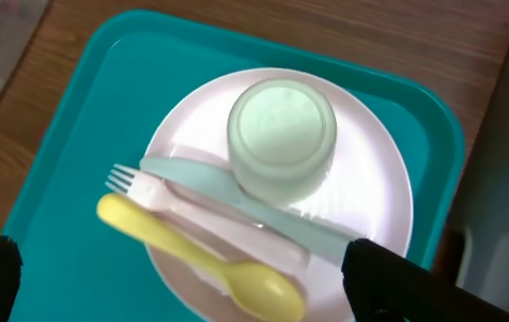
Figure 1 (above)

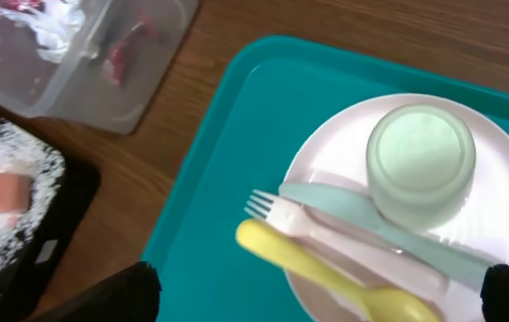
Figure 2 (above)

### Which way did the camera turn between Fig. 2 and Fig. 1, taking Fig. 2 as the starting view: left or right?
Right

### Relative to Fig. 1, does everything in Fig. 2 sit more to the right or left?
Right

